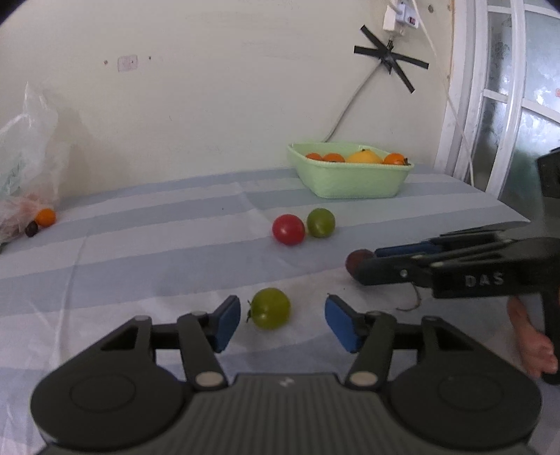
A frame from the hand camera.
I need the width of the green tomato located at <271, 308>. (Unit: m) Approx. 0.026 metres.
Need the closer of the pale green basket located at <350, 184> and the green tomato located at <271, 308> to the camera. The green tomato.
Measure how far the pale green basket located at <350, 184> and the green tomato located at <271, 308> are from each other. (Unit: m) Approx. 0.232 metres.
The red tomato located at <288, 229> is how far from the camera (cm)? Approx. 23.5 centimetres.
